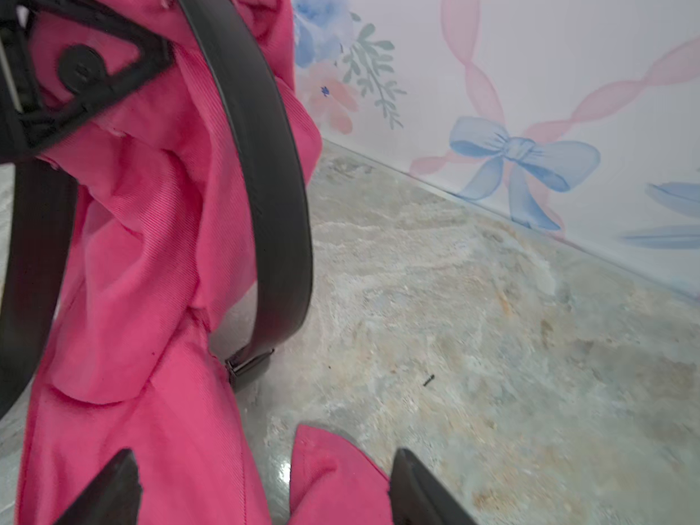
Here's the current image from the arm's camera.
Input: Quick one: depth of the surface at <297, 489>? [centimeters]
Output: ~34 cm
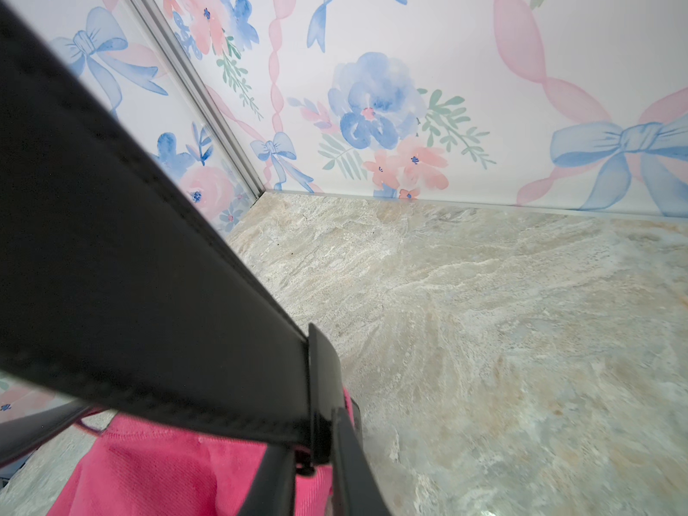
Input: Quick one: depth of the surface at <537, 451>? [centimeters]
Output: ~25 cm
